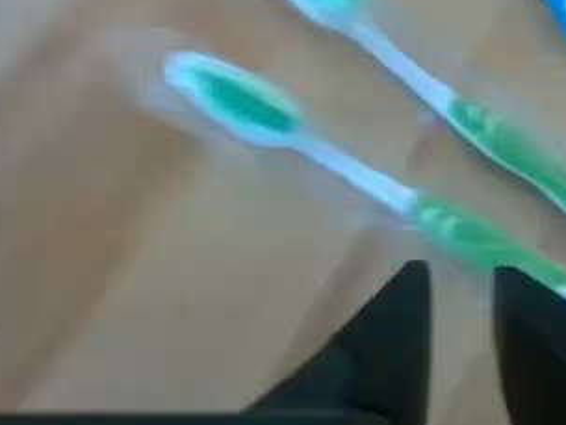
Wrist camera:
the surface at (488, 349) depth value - 7 in
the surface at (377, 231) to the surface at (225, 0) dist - 3 in
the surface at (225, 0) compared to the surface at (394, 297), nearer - the surface at (394, 297)
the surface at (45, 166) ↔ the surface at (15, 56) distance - 1 in
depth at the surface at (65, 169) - 6 in
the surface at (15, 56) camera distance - 6 in
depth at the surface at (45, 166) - 6 in
